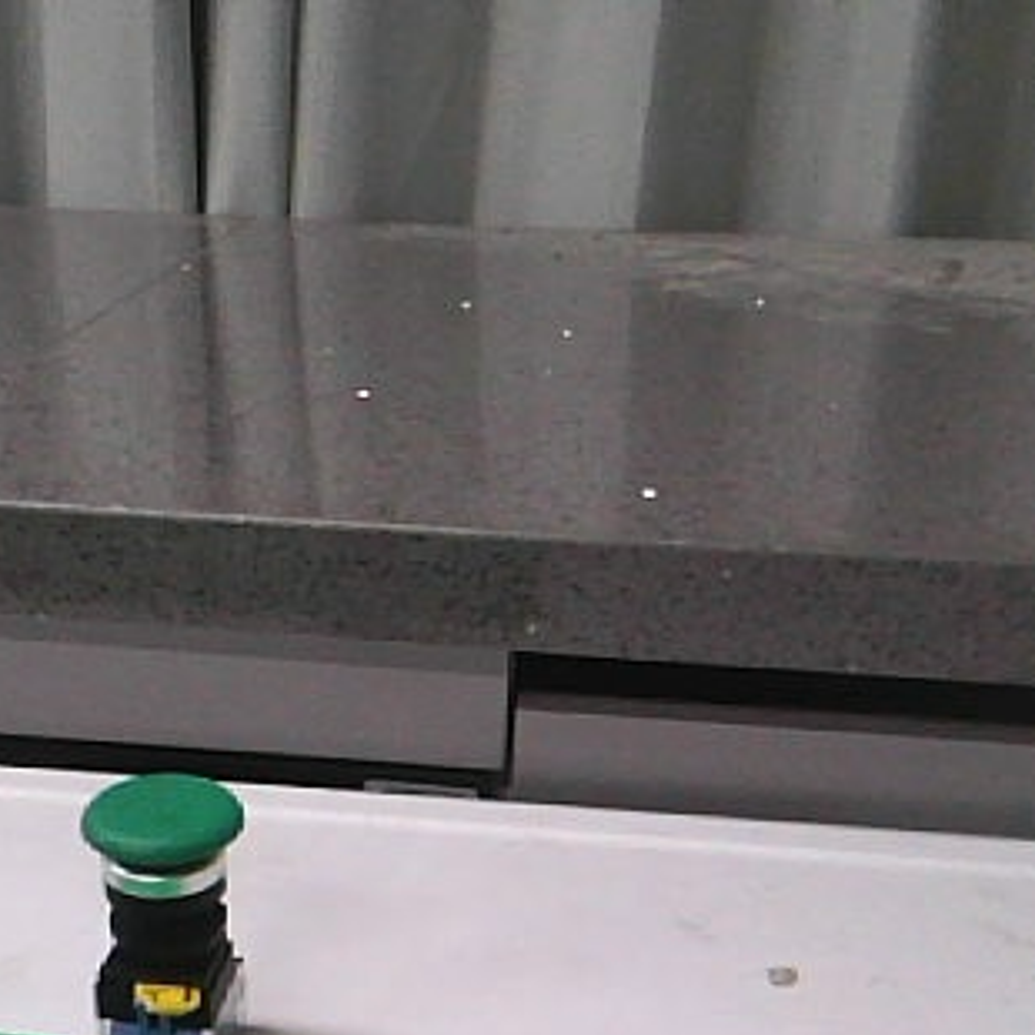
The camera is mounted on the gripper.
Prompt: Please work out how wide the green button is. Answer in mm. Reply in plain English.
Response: It measures about 37 mm.

